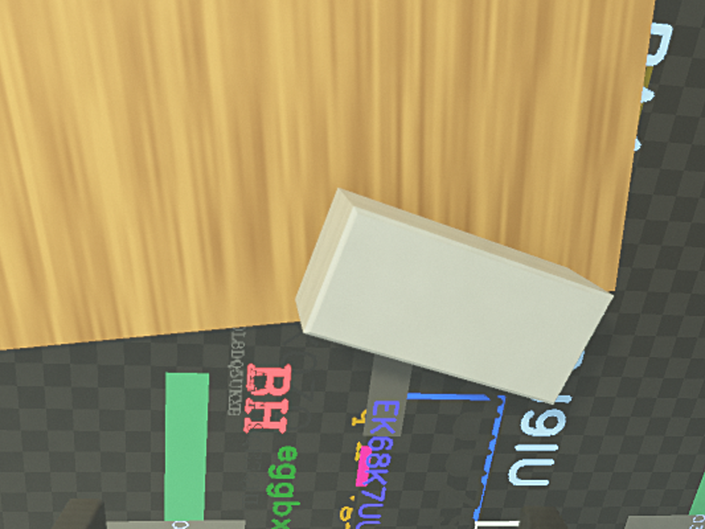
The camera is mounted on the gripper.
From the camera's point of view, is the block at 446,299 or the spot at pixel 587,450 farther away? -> The spot at pixel 587,450.
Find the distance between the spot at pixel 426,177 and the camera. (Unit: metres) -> 0.176m.
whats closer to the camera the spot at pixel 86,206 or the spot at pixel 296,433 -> The spot at pixel 86,206.
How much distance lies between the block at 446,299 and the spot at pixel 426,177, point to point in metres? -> 0.040m.
